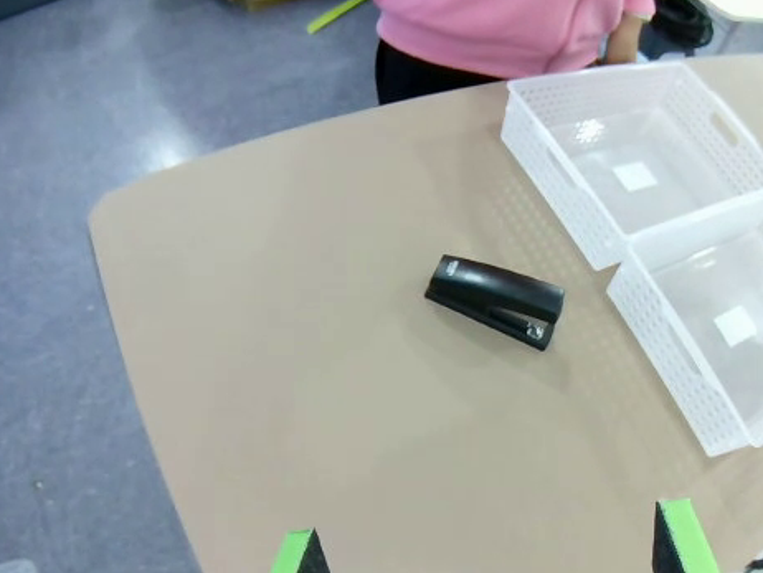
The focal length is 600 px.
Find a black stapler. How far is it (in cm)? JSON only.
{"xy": [516, 304], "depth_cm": 49.6}
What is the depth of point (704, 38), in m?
1.630
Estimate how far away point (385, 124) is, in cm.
61.4
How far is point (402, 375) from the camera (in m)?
0.501
